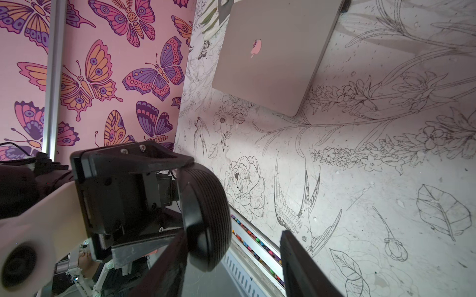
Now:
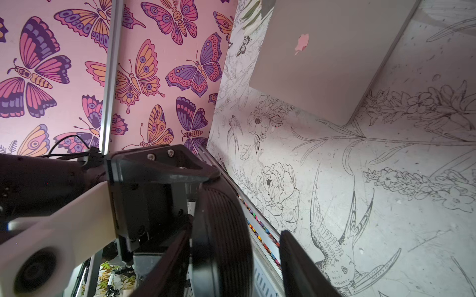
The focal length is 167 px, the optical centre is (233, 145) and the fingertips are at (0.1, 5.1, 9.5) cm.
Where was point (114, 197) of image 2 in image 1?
[84, 195]
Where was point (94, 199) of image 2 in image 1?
[62, 199]
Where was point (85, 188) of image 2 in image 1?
[40, 194]
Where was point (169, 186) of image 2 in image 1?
[141, 181]
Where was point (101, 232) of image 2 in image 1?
[73, 231]
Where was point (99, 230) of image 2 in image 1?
[71, 229]
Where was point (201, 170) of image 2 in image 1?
[178, 158]
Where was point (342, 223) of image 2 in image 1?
[299, 199]
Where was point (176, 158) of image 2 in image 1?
[147, 153]
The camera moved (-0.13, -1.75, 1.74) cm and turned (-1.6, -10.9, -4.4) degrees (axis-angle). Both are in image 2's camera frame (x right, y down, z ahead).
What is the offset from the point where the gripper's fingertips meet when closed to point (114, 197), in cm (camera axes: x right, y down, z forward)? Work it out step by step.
Match in image 1: (84, 195)
Lens distortion: small
Corrected for the turn = (84, 195) rotated by (1.6, 10.9, 4.4) degrees = (131, 175)
Shift in y = 175 - 197 = -22 px
Pixels from centre = 175 - 145 = 30 px
Depth = (focal length × move down - pixels from centre × move ahead) / shift = (167 × (-1.75) - 30 × 1.74) / (-22) = (-292.25 - 52.2) / (-22) = -344.45 / (-22) = 15.7 cm
Right of the camera ≈ -11.3 cm
Down from the camera ≈ 4.5 cm
From the fingertips = (right, down, depth) - fingertips = (-11.3, 4.5, 15.7) - (0.1, 5.1, 9.5) = (-11.4, -0.6, 6.2) cm
Between the fingers? no
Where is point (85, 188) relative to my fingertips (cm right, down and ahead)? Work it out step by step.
Match in image 1: (40, 194)
Lens distortion: small
Corrected for the turn = (40, 194) rotated by (1.6, 10.9, 4.4) degrees = (100, 170)
Shift in y = 170 - 188 = -18 px
Pixels from centre = 170 - 145 = 25 px
Depth = (focal length × move down - pixels from centre × move ahead) / shift = (167 × (-1.75) - 25 × 1.74) / (-18) = (-292.25 - 43.5) / (-18) = -335.75 / (-18) = 18.7 cm
Right of the camera ≈ -16.7 cm
Down from the camera ≈ 4.5 cm
From the fingertips = (right, down, depth) - fingertips = (-16.7, 4.5, 18.7) - (0.1, 5.1, 9.5) = (-16.8, -0.6, 9.2) cm
Between the fingers? no
